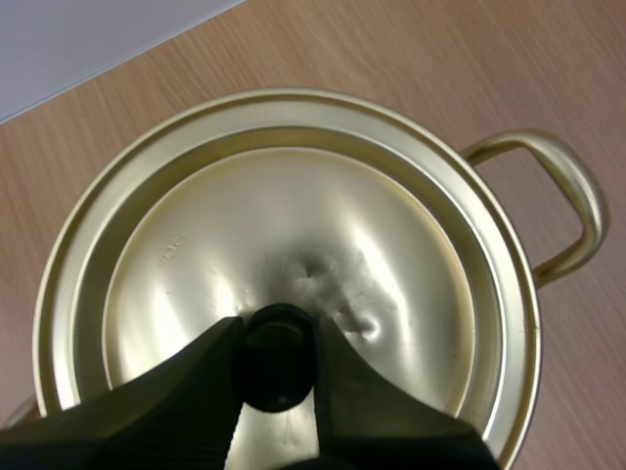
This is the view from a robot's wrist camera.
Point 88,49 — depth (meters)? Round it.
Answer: 0.23 meters
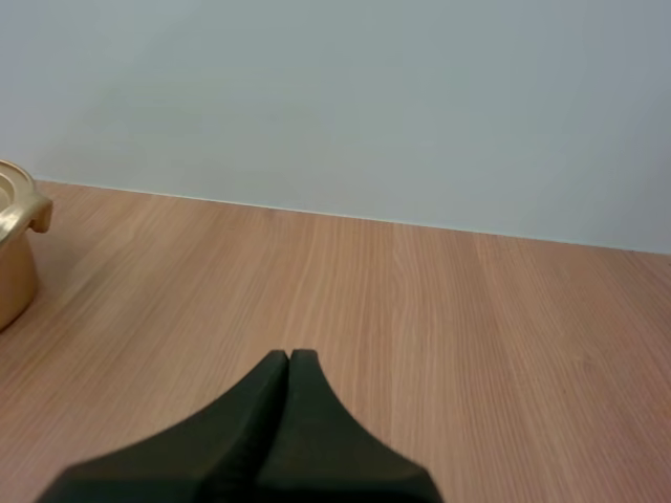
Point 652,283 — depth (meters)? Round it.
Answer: 0.38 meters
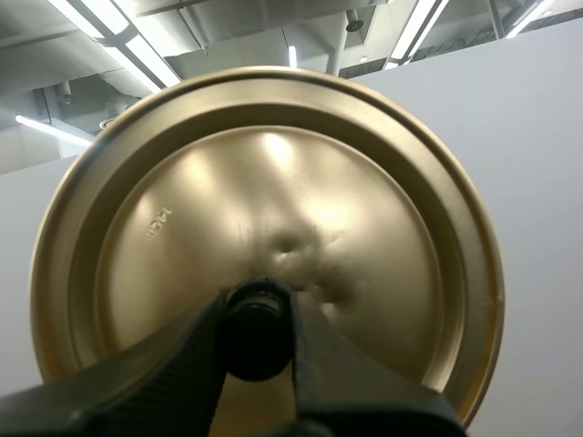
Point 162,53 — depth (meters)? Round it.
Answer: 2.34 meters
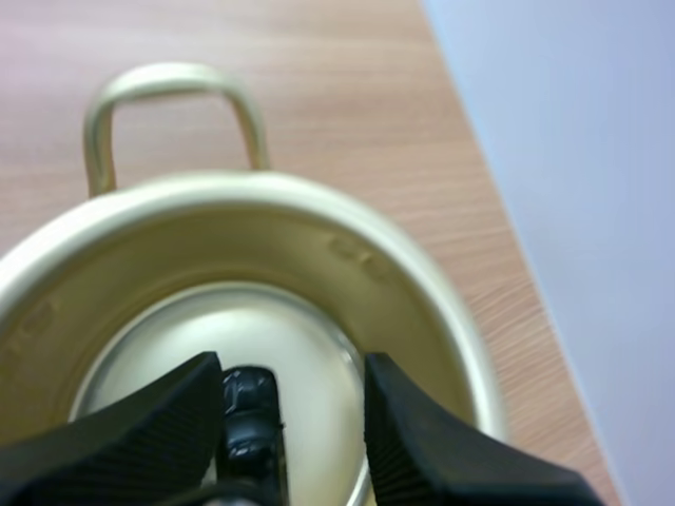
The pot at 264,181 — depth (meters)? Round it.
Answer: 0.14 meters
